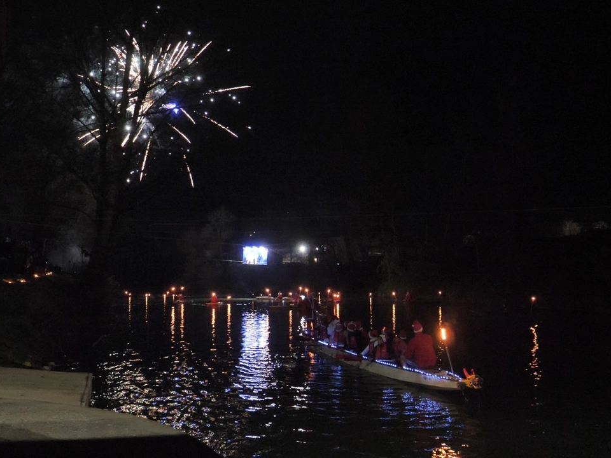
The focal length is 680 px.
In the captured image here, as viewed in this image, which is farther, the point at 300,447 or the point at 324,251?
the point at 324,251

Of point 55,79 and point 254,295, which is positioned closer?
point 55,79

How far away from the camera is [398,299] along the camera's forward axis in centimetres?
6399

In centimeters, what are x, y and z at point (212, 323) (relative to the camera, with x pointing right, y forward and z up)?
(-548, 4001, -560)

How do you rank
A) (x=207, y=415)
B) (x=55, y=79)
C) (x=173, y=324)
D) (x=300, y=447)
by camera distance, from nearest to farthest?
(x=300, y=447)
(x=207, y=415)
(x=55, y=79)
(x=173, y=324)

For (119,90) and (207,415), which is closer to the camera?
(207,415)

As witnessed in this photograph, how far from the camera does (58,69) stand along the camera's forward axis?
1009 inches

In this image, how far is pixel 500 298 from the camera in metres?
55.1

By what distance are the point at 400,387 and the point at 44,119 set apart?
1878 centimetres

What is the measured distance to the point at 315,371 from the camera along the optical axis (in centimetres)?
2250

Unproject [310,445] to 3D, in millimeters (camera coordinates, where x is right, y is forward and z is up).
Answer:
(104, 12978, -4156)

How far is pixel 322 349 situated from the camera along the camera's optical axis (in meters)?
26.5

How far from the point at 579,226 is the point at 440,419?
56815 millimetres

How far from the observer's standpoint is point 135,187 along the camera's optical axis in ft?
94.5

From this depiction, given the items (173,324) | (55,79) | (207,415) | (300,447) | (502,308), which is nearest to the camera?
(300,447)

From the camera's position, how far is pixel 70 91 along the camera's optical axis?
27100 mm

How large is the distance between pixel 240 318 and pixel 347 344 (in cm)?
2017

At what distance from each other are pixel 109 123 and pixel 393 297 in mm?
42472

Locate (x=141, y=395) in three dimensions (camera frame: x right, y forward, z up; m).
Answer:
(-4.29, 17.66, -4.37)

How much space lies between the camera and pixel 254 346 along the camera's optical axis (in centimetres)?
2876

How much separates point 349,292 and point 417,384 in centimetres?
5496

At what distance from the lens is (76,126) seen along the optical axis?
28582mm

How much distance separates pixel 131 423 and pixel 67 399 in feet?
7.93
